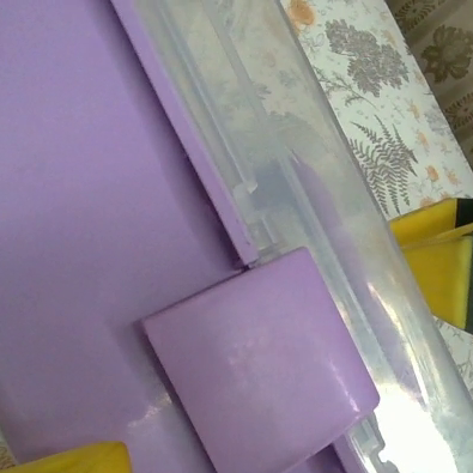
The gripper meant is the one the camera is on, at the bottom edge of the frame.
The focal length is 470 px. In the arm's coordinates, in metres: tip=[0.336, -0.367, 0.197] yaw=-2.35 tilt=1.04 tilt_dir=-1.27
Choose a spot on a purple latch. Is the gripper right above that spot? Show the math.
Purple latch: pixel (253, 383)
Going straight down, the gripper lands at: (279, 461)
Error right in the image ≈ -0.008 m
Error up in the image ≈ 0.015 m
Image right, in the arm's axes = (cos(yaw), sin(yaw)) = (cos(-2.35), sin(-2.35)) = (-0.703, -0.711)
Image up, in the arm's axes = (-sin(yaw), cos(yaw)) = (0.711, -0.703)
Move = error right × image right + error up × image up = -0.008 × (-0.703, -0.711) + 0.015 × (0.711, -0.703) = (0.016, -0.005) m
Target = tip + move = (0.336, -0.367) + (0.016, -0.005) = (0.352, -0.372) m
Distance to move = √(0.016² + (-0.005)²) = 0.017 m
Lined up (within 0.02 m)? 0.017 < 0.02, so yes
